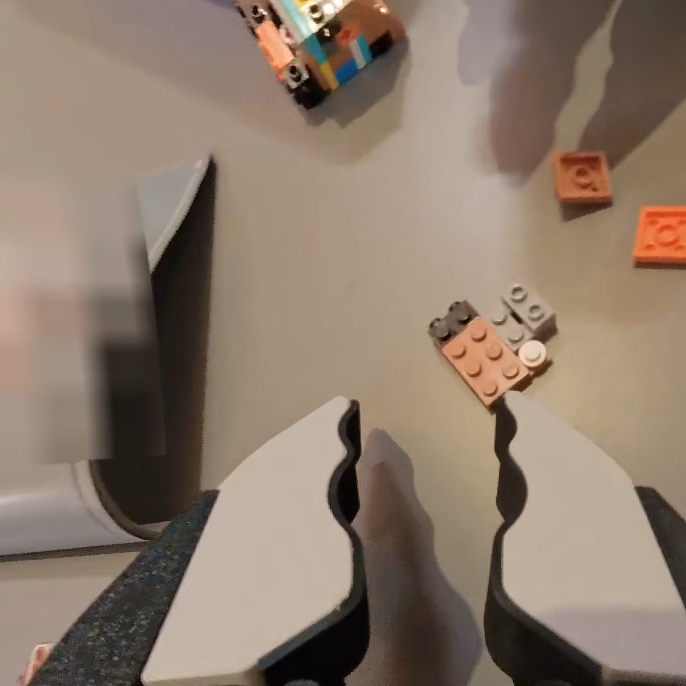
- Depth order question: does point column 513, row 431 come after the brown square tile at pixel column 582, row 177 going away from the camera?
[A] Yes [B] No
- B
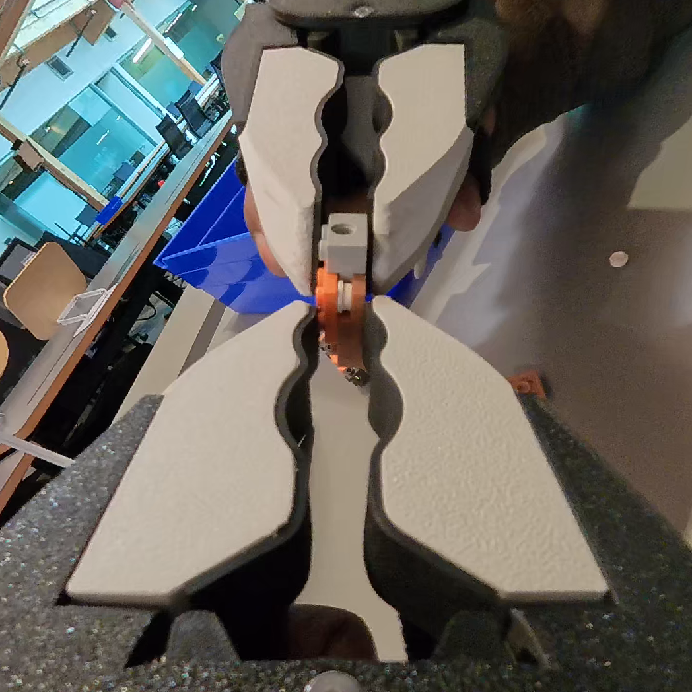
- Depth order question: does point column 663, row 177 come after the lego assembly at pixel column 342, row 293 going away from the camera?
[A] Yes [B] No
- A
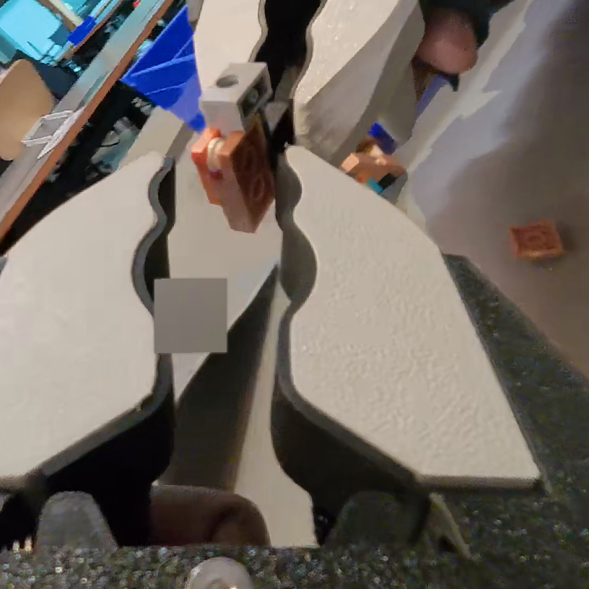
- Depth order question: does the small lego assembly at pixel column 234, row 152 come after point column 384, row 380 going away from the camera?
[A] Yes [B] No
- A
